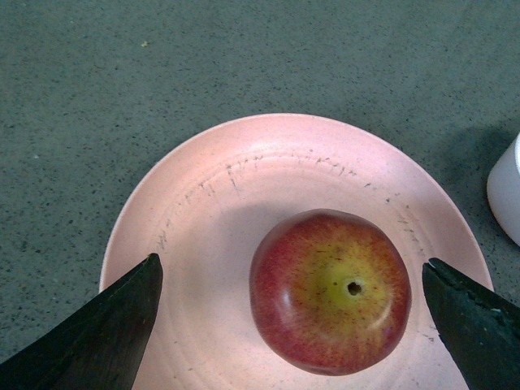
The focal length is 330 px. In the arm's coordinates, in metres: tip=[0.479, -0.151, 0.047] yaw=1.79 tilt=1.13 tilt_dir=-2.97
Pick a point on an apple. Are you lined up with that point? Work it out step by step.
Apple: pixel (328, 290)
Going straight down, the gripper lands at: (265, 310)
Gap right in the picture: about 0.023 m
Gap up in the picture: about 0.004 m
Picture right, in the arm's axes = (cos(yaw), sin(yaw)) = (cos(1.79), sin(1.79)) = (-0.217, 0.976)
Picture up, in the arm's axes = (-sin(yaw), cos(yaw)) = (-0.976, -0.217)
Move = gap right * picture right + gap up * picture up = 0.023 * (-0.217, 0.976) + 0.004 * (-0.976, -0.217) = (-0.009, 0.022) m
New position = tip + move = (0.479, -0.151) + (-0.009, 0.022) = (0.470, -0.129) m
Distance to move = sqrt((-0.009)^2 + 0.022^2) = 0.024 m
Lined up (within 0.02 m)? 0.024 >= 0.02, so no
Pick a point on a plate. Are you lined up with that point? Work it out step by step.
Plate: pixel (212, 203)
Going straight down, the gripper lands at: (265, 310)
Gap right in the picture: about -0.031 m
Gap up in the picture: about 0.084 m
Picture right, in the arm's axes = (cos(yaw), sin(yaw)) = (cos(1.79), sin(1.79)) = (-0.217, 0.976)
Picture up, in the arm's axes = (-sin(yaw), cos(yaw)) = (-0.976, -0.217)
Move = gap right * picture right + gap up * picture up = -0.031 * (-0.217, 0.976) + 0.084 * (-0.976, -0.217) = (-0.075, -0.048) m
New position = tip + move = (0.479, -0.151) + (-0.075, -0.048) = (0.404, -0.199) m
Distance to move = sqrt((-0.075)^2 + (-0.048)^2) = 0.089 m
Lined up (within 0.02 m)? 0.089 >= 0.02, so no
